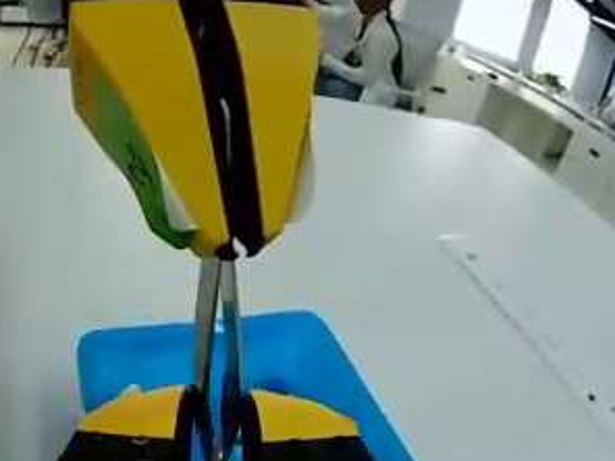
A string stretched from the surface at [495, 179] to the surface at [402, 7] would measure 3647 millimetres.
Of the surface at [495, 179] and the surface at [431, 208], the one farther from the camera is the surface at [495, 179].
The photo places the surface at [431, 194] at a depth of 568 millimetres.
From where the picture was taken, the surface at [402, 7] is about 3722 millimetres away.
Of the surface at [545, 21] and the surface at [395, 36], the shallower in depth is the surface at [395, 36].
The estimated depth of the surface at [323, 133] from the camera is 636 millimetres.
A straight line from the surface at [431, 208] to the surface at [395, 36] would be 1853 millimetres long.
